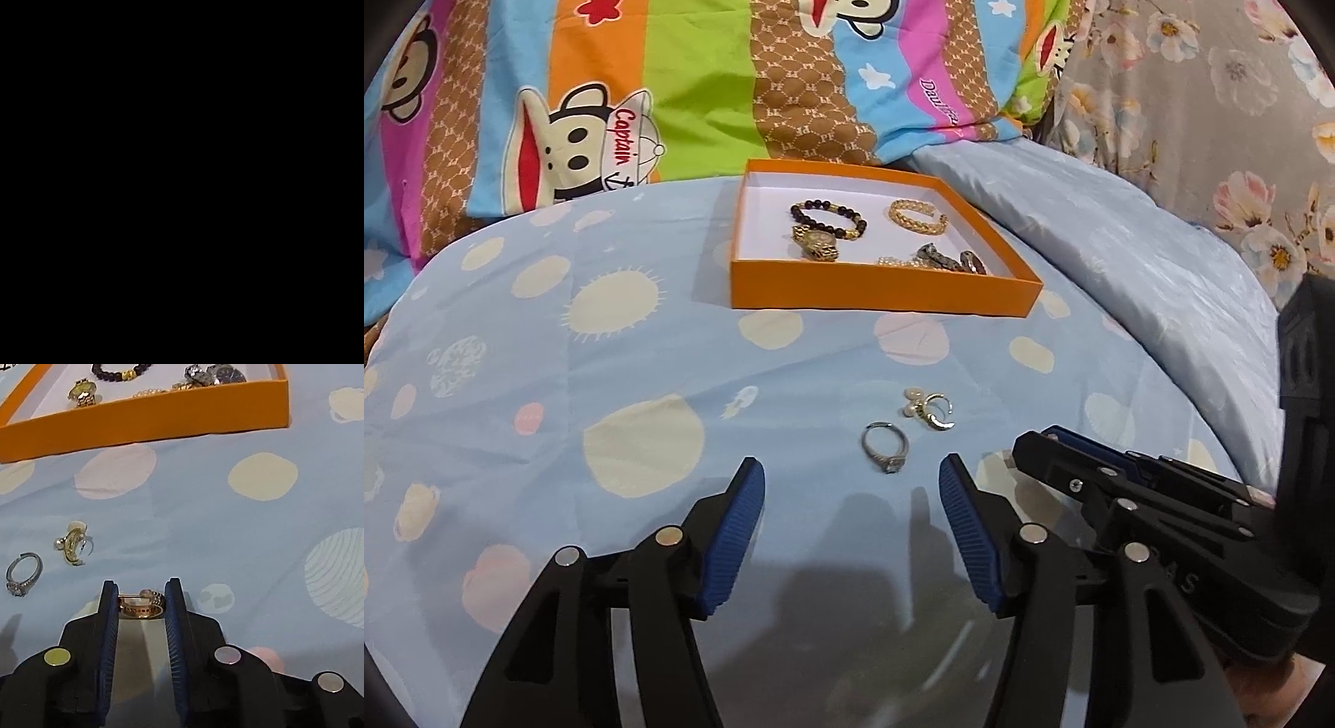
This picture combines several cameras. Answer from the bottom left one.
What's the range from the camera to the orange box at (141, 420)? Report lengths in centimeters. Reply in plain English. The orange box at (141, 420) lies at roughly 18.5 cm from the camera.
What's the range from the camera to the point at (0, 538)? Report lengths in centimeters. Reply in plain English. The point at (0, 538) lies at roughly 17.5 cm from the camera.
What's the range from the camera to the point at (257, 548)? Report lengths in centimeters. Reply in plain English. The point at (257, 548) lies at roughly 14.0 cm from the camera.
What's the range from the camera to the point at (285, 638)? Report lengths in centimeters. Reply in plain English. The point at (285, 638) lies at roughly 11.6 cm from the camera.
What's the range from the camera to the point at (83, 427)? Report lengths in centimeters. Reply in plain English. The point at (83, 427) lies at roughly 19.0 cm from the camera.
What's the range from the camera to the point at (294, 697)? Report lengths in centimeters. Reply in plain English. The point at (294, 697) lies at roughly 7.3 cm from the camera.
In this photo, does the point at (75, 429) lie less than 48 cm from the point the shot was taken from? yes
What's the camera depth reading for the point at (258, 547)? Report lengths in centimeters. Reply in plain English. The distance from the camera to the point at (258, 547) comes out to 14.0 cm.
